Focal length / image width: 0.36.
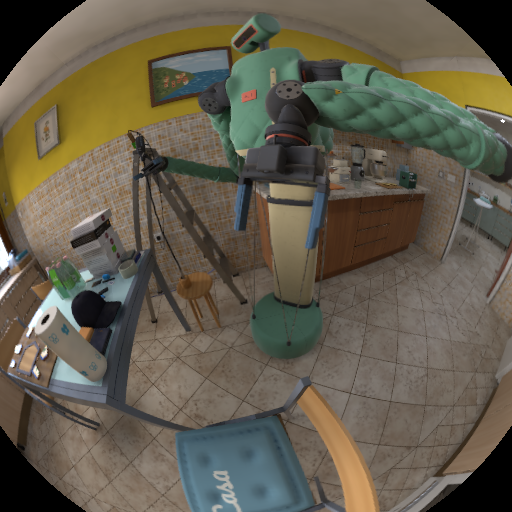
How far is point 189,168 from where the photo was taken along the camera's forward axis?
2.846 feet

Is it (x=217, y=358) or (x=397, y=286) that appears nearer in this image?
(x=217, y=358)

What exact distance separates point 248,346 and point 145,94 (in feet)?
7.061

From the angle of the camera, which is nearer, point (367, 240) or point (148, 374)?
point (148, 374)

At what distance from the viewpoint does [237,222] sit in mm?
289

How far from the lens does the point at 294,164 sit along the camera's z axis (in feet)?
0.696

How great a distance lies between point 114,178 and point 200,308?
1418mm

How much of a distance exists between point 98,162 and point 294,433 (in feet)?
7.923

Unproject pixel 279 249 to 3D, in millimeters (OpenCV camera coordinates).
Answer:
(135, -37, 1054)

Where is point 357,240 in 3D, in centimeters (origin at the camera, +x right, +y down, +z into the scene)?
(92.9, -14.2, 151.5)

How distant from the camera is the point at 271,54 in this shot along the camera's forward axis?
0.362m

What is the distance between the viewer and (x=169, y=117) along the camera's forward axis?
1059 mm

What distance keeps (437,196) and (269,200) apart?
2.401 meters

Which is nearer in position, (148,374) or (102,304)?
(102,304)

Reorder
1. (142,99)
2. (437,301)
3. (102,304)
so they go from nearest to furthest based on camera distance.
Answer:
1. (102,304)
2. (142,99)
3. (437,301)

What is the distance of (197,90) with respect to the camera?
0.989 metres

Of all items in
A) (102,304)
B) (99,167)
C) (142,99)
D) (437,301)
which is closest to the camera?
(102,304)

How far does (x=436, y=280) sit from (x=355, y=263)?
1128 mm

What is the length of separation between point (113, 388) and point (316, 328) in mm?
1111

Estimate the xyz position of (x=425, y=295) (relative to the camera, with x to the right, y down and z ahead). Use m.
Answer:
(1.739, 0.405, 1.301)

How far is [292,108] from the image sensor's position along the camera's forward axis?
0.619 ft

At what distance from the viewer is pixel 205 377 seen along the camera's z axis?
1048 millimetres

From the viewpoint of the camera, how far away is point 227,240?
69.54 inches
